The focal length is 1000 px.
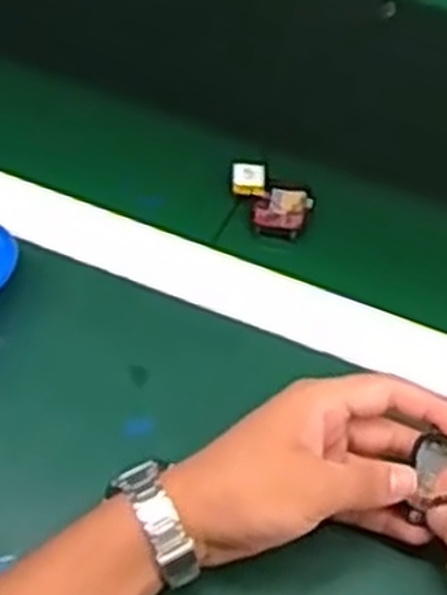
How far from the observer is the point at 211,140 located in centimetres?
81.9

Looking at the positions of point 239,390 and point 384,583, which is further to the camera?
point 239,390

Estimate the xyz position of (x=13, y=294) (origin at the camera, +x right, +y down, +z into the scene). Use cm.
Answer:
(-11.6, -0.2, 56.7)

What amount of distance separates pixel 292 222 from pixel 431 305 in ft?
0.329

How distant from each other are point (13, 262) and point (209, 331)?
0.117 meters

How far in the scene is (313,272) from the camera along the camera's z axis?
620mm

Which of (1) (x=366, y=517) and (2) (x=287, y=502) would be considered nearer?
(2) (x=287, y=502)

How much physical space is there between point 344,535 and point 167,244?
59.6cm

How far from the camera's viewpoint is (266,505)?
44.1cm

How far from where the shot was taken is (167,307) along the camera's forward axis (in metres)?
0.584

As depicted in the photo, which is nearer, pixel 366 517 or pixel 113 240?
pixel 366 517

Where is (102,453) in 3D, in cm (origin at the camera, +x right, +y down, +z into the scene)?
(-6.2, 8.0, 52.8)

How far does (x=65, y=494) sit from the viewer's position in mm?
517

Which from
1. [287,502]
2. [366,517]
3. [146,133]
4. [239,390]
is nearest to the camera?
[287,502]

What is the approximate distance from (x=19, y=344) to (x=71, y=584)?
0.165m

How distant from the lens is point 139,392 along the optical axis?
548 mm

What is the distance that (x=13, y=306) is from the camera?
0.565 metres

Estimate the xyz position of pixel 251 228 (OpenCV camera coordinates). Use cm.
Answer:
(1.8, -4.3, 61.8)

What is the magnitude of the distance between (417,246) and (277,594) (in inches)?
9.51

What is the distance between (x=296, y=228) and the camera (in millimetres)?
616

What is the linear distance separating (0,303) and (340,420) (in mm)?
208

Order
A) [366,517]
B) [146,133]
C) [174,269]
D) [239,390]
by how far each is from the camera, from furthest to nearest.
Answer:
[174,269], [146,133], [239,390], [366,517]

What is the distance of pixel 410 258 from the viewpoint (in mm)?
618
